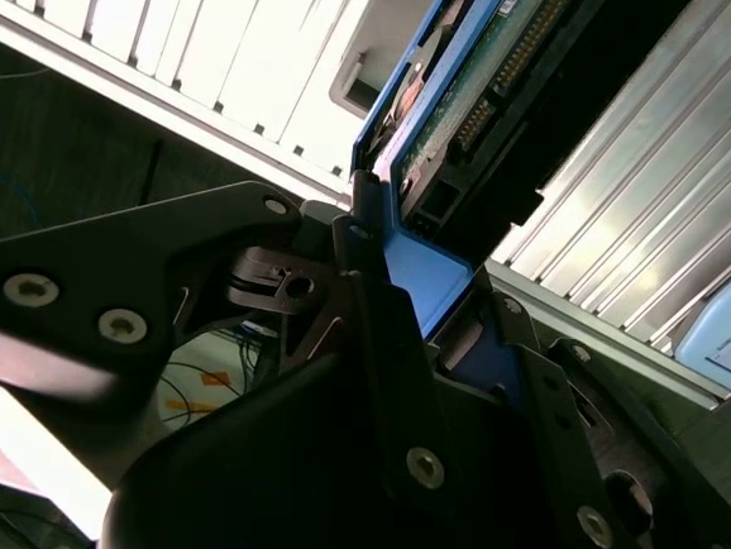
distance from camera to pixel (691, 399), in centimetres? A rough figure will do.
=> 59 cm
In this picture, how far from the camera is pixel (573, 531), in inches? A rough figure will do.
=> 3 in
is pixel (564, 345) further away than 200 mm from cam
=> No
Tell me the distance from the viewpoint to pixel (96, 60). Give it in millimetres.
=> 425 mm
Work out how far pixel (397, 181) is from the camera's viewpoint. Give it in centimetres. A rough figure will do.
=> 15 cm
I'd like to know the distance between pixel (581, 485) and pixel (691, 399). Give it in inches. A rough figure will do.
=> 25 in
